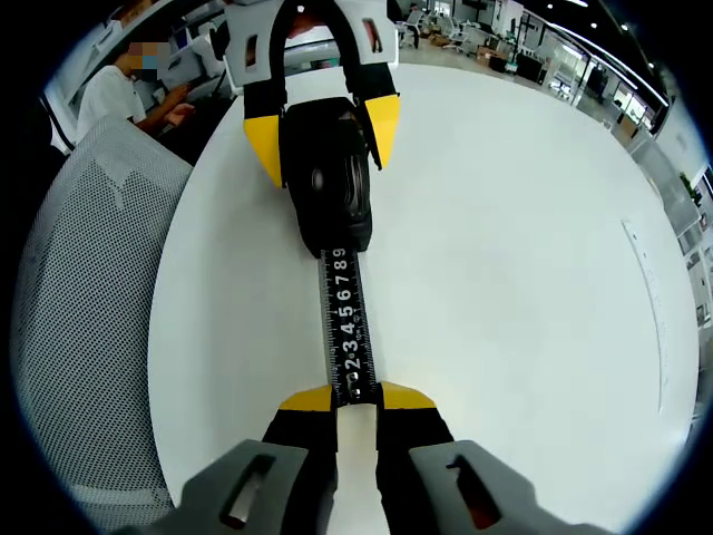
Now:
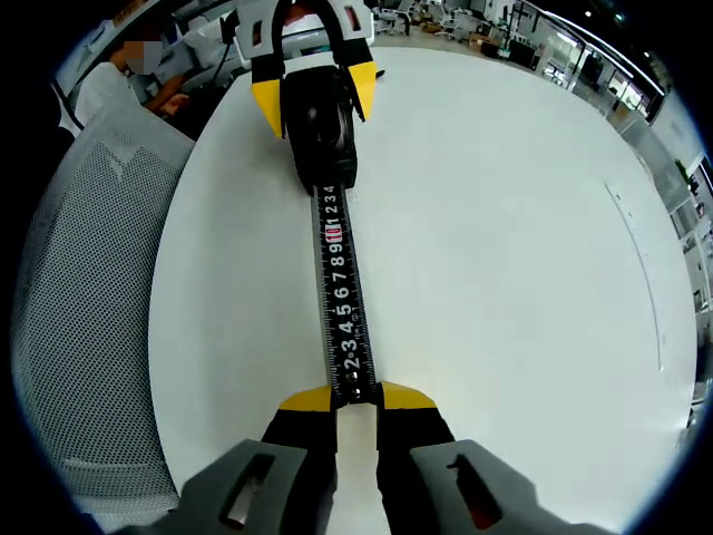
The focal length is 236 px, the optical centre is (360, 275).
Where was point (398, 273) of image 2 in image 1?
[414, 355]
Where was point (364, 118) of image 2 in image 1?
[381, 166]
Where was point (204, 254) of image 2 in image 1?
[202, 312]
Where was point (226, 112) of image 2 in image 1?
[227, 133]
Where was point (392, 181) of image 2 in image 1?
[411, 239]
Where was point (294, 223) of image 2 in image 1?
[300, 289]
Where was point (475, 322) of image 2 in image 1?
[488, 402]
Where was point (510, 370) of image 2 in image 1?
[517, 442]
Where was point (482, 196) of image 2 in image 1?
[507, 257]
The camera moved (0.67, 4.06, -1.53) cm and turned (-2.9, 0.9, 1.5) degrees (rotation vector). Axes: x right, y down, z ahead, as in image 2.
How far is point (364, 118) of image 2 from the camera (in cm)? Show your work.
Match in image 1: (381, 166)
Lens distortion: too large to triangulate
Depth by eye ≈ 15.1 cm
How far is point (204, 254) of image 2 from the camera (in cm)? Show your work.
Match in image 1: (202, 312)
Lens distortion: too large to triangulate
Depth by eye ≈ 16.1 cm
